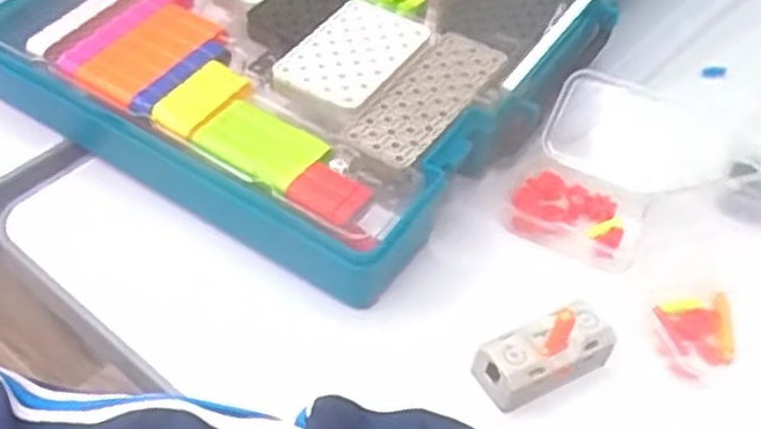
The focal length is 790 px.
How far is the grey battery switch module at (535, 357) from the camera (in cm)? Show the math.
Opposite edges: (481, 387), (608, 323)
Physical size ~ 5.7 cm
Size in pixels = sqrt((608 - 481)**2 + (387 - 323)**2) = 142 px
Depth = focal length * physical size / size in pixels = 790 * 5.7 / 142 = 31.7 cm
